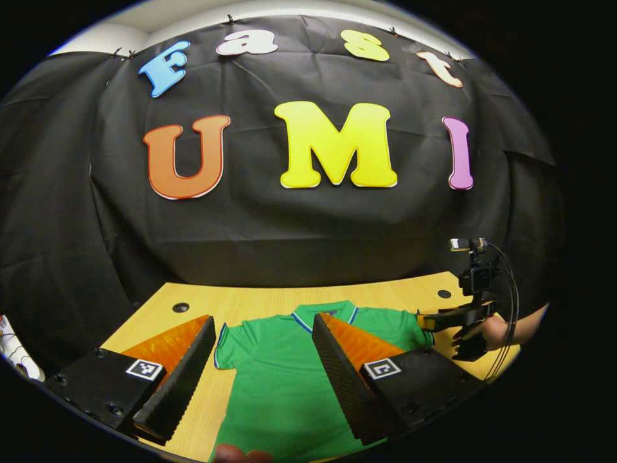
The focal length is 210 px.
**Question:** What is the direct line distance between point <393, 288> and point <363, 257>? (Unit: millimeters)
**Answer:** 154 mm

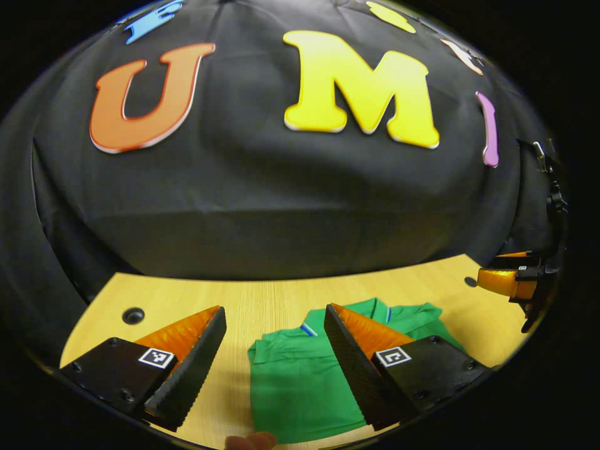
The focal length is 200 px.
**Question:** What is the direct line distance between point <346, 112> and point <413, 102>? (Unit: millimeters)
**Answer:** 171 mm

